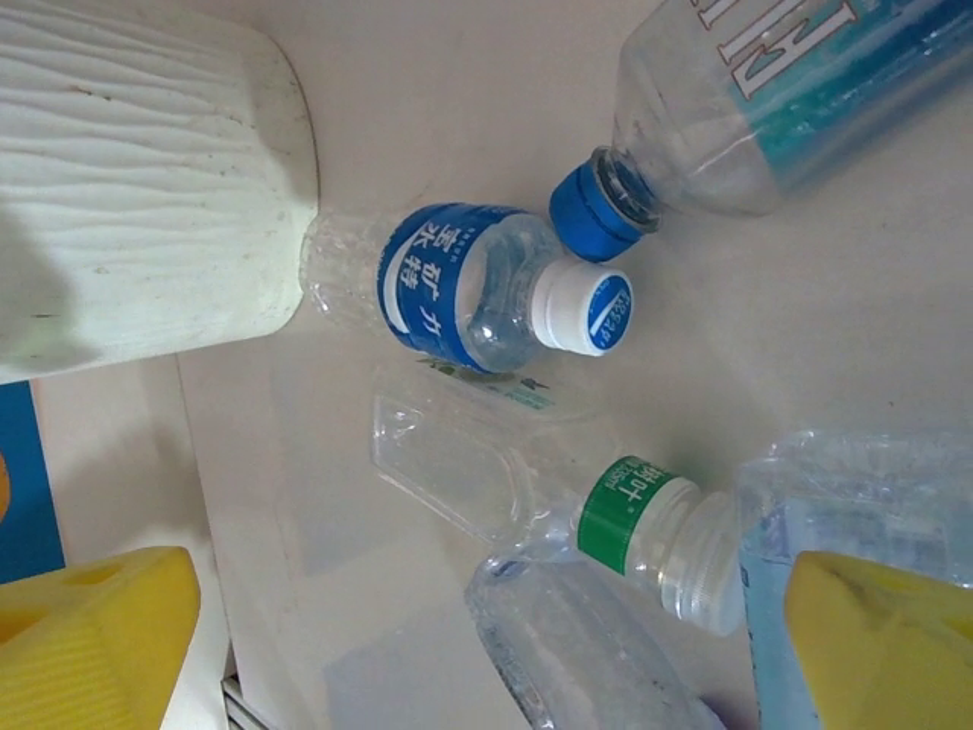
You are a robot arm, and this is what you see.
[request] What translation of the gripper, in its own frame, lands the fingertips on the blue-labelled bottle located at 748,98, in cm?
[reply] 5.8 centimetres to the right; 6.6 centimetres up; 7.8 centimetres forward
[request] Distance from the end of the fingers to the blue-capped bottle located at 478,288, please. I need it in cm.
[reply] 12.8 centimetres
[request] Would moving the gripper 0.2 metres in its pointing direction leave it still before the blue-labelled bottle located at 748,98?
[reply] no
